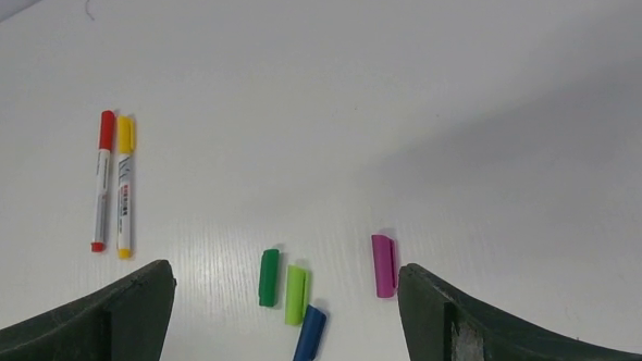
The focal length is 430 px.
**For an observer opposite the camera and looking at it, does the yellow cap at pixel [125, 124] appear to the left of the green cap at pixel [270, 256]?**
no

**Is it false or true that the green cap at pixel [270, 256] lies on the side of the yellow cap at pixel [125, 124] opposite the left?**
true

